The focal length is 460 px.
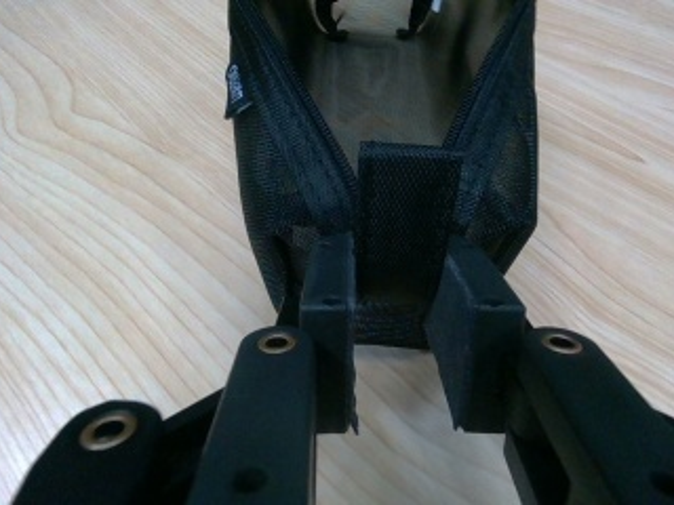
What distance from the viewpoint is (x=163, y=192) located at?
19.3 centimetres

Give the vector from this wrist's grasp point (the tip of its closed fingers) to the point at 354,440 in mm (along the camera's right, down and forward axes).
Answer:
(-6, 49, 23)

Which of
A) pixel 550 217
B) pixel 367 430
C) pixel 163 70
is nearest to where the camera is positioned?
pixel 367 430

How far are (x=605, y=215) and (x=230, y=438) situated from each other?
0.608ft

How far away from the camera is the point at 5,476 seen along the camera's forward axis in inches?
5.09

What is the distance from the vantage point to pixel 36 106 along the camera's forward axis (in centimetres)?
22.5

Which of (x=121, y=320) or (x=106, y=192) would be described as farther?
(x=106, y=192)

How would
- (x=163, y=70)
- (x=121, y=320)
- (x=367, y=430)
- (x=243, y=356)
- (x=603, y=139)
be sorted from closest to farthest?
1. (x=243, y=356)
2. (x=367, y=430)
3. (x=121, y=320)
4. (x=603, y=139)
5. (x=163, y=70)

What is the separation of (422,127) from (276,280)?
13.2 cm

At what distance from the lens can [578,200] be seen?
0.626 feet

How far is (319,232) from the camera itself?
0.316 ft

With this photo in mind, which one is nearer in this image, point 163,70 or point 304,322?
point 304,322

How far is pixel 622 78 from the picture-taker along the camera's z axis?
243 millimetres

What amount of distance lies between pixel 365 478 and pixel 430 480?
0.061 ft

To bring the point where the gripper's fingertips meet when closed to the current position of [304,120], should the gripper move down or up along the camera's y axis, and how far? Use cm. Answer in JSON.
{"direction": "up", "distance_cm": 3.4}

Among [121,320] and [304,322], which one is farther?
[121,320]

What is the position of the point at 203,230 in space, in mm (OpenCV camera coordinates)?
(-52, -9, 181)

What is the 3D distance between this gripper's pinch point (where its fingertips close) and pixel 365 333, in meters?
0.025

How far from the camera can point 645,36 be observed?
10.61 inches

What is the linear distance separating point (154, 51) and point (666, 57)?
290mm

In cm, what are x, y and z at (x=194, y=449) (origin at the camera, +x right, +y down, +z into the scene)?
(-2.0, 2.8, 6.6)

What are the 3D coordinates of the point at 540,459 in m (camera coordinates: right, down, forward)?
(0.030, 0.031, 0.067)

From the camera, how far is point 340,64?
0.243m

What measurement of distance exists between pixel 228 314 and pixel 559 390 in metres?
0.120

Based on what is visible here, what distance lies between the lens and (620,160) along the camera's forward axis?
0.206 m

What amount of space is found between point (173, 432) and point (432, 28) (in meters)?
0.250

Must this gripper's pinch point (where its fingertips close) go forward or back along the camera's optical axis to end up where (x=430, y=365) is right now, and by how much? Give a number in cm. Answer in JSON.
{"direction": "forward", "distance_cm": 3.6}
